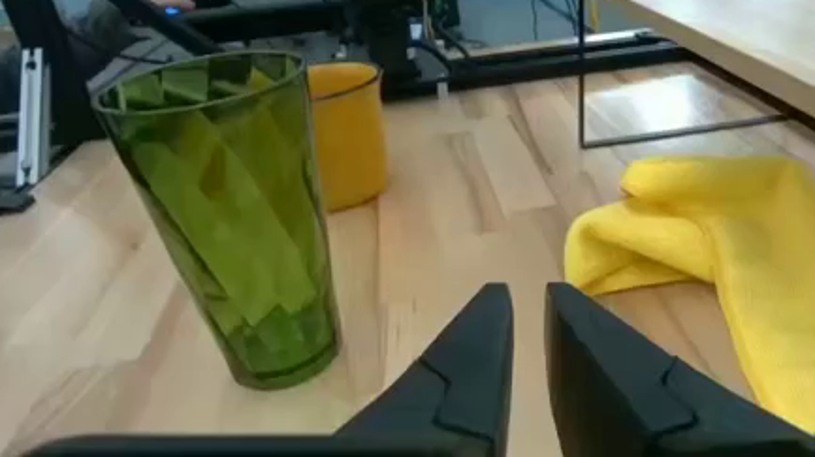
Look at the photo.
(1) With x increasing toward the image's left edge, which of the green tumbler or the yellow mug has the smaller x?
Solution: the yellow mug
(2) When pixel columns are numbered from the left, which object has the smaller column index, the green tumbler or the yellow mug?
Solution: the green tumbler
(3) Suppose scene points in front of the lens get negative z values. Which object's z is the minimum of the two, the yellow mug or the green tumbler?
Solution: the yellow mug
